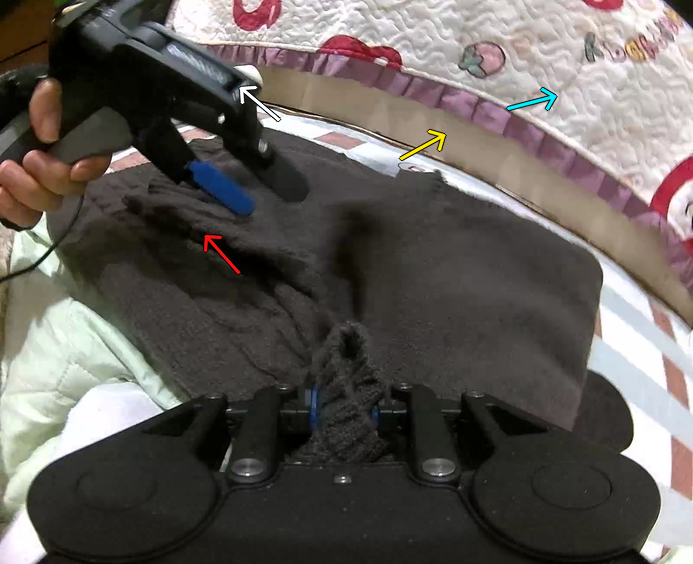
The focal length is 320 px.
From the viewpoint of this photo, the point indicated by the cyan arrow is 32.4 cm away.
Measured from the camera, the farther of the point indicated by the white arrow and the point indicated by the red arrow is the point indicated by the red arrow.
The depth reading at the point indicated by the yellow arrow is 47.5 cm.
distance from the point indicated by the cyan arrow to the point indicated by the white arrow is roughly 46.4 cm
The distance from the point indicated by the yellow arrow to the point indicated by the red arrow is 45.1 cm.
